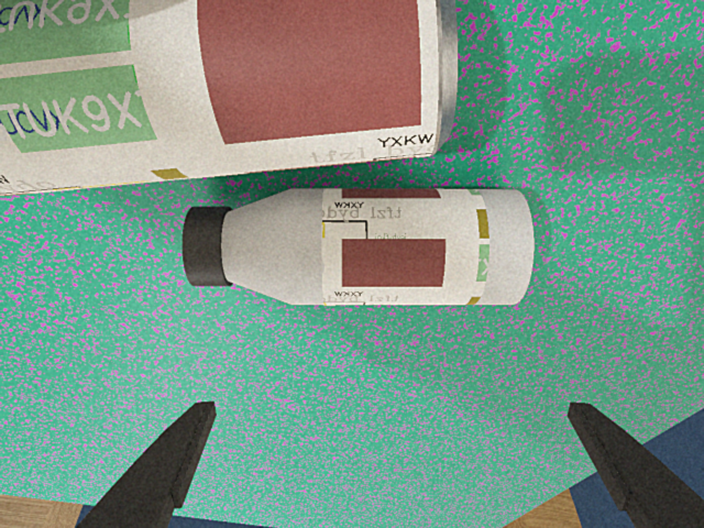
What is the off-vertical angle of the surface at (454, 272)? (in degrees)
~72 deg
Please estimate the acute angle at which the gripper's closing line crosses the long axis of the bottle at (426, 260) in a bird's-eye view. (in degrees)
~2 deg
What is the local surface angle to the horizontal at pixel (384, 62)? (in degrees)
~18 deg
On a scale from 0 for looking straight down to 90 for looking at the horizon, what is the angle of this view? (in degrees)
~43 deg
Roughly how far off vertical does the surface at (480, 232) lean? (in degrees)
~36 deg
